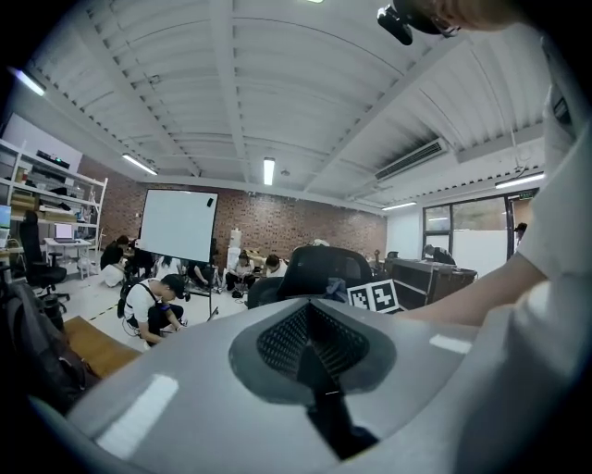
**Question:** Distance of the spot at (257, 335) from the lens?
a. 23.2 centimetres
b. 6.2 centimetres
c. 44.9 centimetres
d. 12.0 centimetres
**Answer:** b

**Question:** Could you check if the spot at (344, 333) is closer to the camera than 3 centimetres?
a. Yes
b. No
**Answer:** b

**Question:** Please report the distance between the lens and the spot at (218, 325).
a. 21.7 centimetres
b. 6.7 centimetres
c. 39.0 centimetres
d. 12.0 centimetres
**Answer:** b

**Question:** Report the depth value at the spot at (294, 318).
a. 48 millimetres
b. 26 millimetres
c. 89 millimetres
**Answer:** c

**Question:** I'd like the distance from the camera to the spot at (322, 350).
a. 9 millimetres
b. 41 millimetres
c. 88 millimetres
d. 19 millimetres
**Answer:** c

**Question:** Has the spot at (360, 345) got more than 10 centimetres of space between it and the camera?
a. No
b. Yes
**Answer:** a

